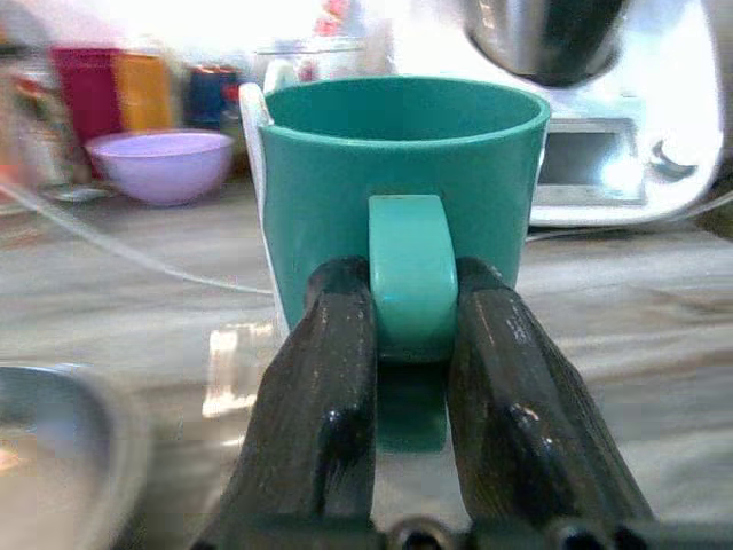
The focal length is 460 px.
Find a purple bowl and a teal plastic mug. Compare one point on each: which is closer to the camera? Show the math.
Purple bowl: at (164, 169), depth ≈ 47.4 cm
Teal plastic mug: at (406, 172), depth ≈ 9.2 cm
Comparison: 9.2 < 47.4
Closer: teal plastic mug
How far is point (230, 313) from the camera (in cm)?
30.2
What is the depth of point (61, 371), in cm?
19.4
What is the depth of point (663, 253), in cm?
39.8
